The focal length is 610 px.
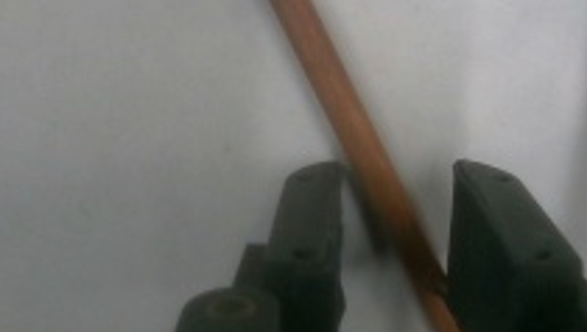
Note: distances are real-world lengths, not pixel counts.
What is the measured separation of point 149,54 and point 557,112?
0.242 ft

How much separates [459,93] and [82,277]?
0.076 m

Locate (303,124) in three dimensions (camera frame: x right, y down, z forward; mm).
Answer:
(2, -7, 108)

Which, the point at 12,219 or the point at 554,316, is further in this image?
the point at 12,219

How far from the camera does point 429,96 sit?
10.8cm

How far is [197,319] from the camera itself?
2.62 inches

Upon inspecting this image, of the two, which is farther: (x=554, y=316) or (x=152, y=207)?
(x=152, y=207)

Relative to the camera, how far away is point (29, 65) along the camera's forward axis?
10.5 cm

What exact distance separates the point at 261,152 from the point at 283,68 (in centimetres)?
1.5

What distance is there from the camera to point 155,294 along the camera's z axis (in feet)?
0.375

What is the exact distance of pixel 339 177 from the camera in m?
0.106

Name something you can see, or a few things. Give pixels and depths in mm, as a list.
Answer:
- brown chopstick (311, 46): 104 mm

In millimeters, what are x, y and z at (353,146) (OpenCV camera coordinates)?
(11, -3, 108)

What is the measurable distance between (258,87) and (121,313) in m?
0.049

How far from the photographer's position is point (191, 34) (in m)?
0.105

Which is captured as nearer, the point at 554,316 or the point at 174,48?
the point at 554,316

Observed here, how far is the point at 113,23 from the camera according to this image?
10.4 centimetres

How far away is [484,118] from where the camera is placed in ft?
0.357
